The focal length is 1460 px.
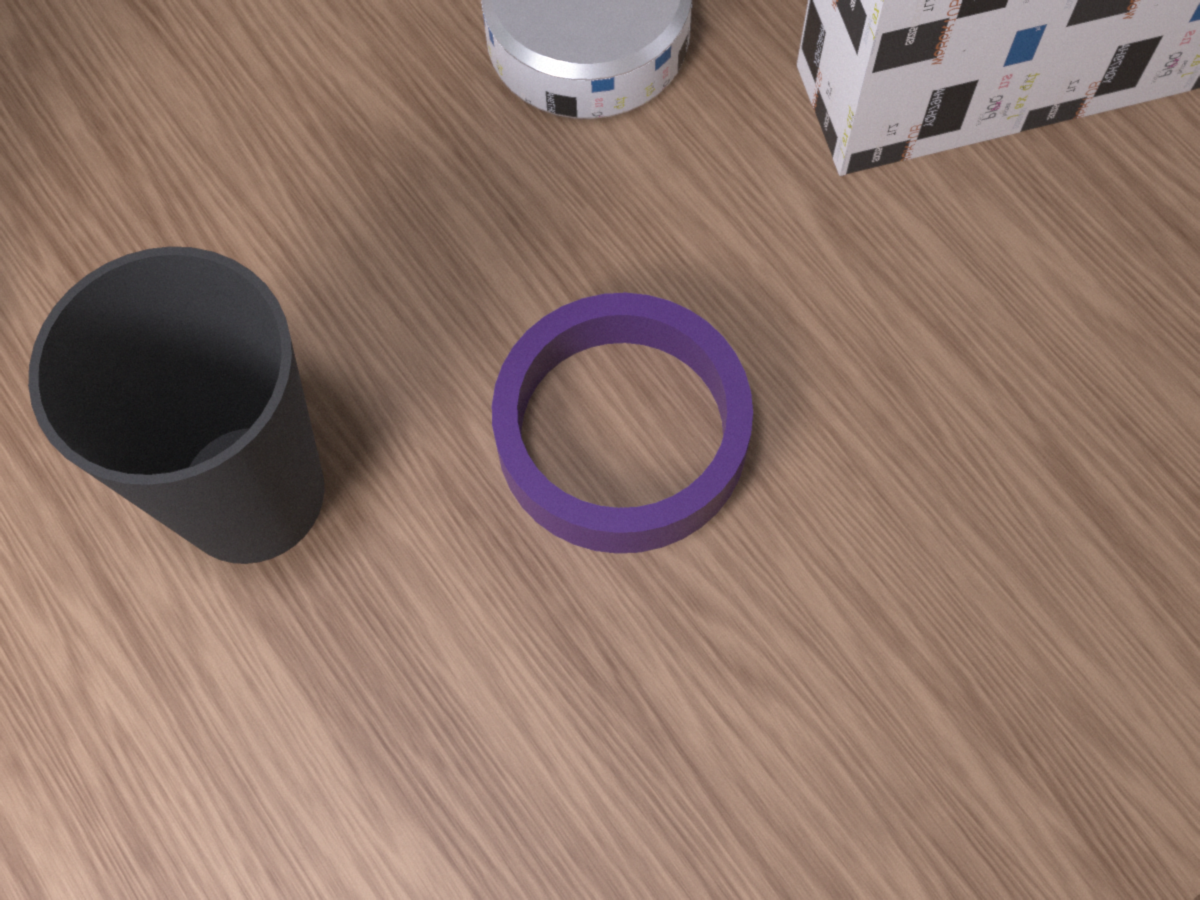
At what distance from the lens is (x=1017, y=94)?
0.57 metres

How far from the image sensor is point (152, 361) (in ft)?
1.62

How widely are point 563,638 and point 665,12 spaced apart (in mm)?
251

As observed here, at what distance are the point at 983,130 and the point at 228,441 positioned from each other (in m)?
0.32

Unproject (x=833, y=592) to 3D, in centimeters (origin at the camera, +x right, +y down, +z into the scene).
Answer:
(8.4, 5.1, 52.7)

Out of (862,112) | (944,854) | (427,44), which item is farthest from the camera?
(427,44)

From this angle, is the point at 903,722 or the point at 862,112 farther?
the point at 862,112

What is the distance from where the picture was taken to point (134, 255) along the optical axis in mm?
452

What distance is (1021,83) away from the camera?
1.847 feet

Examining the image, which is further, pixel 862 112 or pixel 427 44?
pixel 427 44

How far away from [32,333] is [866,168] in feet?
1.10

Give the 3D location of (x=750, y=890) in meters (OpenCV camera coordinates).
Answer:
(0.050, 0.147, 0.489)

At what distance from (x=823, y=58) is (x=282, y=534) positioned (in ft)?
0.91

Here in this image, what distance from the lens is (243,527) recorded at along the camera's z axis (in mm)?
488

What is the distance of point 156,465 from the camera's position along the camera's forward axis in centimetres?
52.0

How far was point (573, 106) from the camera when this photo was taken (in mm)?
592

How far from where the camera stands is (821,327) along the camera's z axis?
1.860ft

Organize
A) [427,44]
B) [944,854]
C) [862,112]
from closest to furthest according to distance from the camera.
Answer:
[944,854]
[862,112]
[427,44]

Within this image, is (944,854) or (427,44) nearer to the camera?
(944,854)

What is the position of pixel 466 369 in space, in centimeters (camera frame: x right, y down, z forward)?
(-5.1, -3.1, 56.2)

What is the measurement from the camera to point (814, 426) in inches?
21.71

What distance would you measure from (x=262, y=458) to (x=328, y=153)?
0.20 metres

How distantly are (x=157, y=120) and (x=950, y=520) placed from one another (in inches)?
14.12
